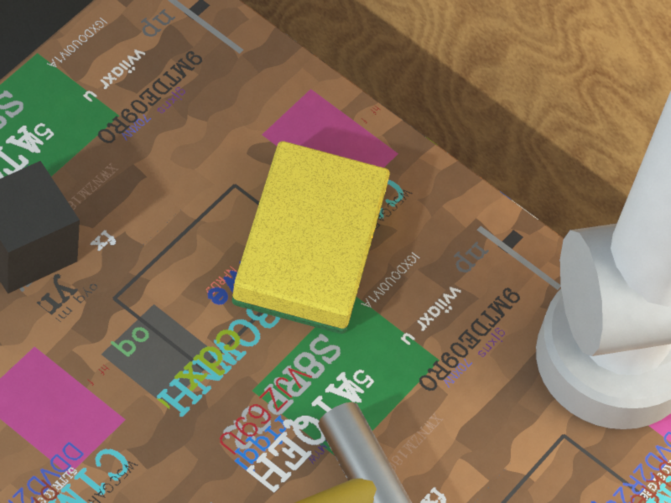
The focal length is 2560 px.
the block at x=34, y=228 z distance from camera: 1.54 m
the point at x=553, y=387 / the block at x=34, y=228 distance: 0.33 m
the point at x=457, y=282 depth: 1.61 m
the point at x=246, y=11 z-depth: 1.70 m
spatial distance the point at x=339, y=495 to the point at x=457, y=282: 0.19 m
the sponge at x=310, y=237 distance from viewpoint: 1.59 m
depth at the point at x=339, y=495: 1.49 m
